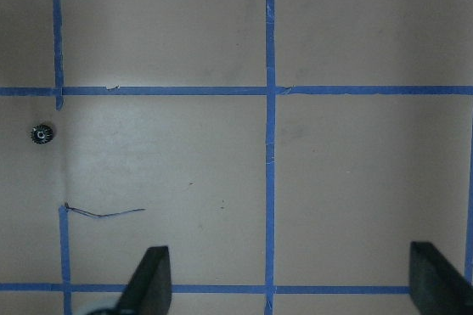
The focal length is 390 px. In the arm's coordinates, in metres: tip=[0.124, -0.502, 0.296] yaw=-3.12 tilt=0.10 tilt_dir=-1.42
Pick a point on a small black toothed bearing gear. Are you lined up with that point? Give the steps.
Small black toothed bearing gear: pixel (42, 134)
Spot straight below the gripper: (272, 156)
Offset right in the picture ≈ -0.269 m
Offset up in the picture ≈ 0.031 m
Picture right, in the arm's axes = (cos(yaw), sin(yaw)) = (cos(-3.12), sin(-3.12)) = (-1.000, -0.022)
Picture up, in the arm's axes = (-sin(yaw), cos(yaw)) = (0.022, -1.000)
Move = offset right × picture right + offset up × picture up = -0.269 × (-1.000, -0.022) + 0.031 × (0.022, -1.000) = (0.270, -0.025) m
New position = tip + move = (0.124, -0.502) + (0.270, -0.025) = (0.394, -0.527) m
Length of the move = √(0.270² + (-0.025)²) = 0.271 m
Lined up (within 0.02 m)? 0.271 ≥ 0.02, so no
